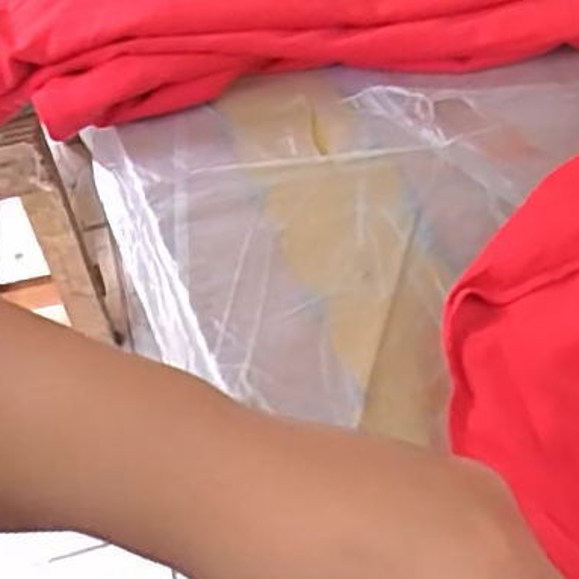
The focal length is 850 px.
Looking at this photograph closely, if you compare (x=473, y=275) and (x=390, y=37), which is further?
(x=390, y=37)

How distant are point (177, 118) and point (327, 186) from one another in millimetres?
90

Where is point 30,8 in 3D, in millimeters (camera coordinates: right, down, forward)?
(-134, -145, 421)

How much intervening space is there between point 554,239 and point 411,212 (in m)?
0.07

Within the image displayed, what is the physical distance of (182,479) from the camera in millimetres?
224

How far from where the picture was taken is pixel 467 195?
15.56 inches

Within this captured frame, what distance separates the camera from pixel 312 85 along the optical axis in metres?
0.44

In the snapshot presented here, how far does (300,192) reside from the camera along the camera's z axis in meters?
0.40

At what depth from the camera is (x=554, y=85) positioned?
436 millimetres

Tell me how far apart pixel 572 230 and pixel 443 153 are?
88mm

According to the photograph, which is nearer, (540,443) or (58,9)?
(540,443)

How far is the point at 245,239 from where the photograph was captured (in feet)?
1.25

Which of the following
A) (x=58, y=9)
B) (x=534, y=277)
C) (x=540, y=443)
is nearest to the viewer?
(x=540, y=443)

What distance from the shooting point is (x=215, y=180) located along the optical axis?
0.40 meters

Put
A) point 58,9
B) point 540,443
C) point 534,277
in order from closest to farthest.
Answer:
point 540,443
point 534,277
point 58,9

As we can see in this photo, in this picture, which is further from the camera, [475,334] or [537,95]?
[537,95]

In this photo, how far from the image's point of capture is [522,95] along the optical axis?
434mm

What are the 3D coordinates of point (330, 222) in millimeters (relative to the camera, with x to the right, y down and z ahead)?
(19, -31, 386)

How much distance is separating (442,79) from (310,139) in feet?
0.28

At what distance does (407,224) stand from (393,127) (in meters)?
0.06

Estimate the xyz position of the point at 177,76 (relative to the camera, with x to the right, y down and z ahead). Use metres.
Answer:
(-0.056, -0.107, 0.414)

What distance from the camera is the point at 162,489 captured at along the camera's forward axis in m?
0.22

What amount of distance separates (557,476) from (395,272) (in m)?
0.11
